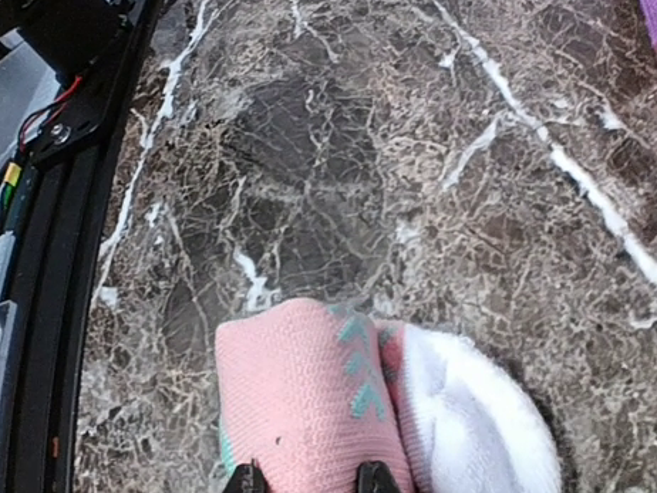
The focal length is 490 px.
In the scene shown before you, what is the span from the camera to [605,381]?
110mm

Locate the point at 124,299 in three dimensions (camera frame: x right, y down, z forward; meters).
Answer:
(-0.085, 0.022, 0.189)

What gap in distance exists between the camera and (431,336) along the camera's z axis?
0.399 feet

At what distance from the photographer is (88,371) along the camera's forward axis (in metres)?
0.177

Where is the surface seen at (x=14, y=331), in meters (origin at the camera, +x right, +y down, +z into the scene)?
(-0.155, 0.043, 0.204)

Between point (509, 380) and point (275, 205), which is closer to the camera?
point (509, 380)

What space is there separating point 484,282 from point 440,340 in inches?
1.11

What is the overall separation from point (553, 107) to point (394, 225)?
0.072m

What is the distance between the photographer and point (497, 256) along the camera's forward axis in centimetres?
13.9

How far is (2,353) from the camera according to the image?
201 millimetres

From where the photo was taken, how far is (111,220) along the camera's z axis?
218mm

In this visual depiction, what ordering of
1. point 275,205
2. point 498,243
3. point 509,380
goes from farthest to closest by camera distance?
point 275,205
point 498,243
point 509,380

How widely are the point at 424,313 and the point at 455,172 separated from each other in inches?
1.99

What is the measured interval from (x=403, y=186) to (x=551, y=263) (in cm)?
5.7

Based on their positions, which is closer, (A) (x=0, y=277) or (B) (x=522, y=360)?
(B) (x=522, y=360)

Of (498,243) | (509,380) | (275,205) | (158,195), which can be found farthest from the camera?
(158,195)

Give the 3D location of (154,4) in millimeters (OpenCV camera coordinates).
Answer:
(-139, -195, 342)

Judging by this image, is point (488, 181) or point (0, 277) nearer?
point (488, 181)

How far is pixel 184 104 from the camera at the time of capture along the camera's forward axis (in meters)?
0.244

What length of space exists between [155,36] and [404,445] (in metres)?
0.313

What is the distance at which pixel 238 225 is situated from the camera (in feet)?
0.608

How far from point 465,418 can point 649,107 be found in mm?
125

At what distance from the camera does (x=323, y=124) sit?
194 millimetres
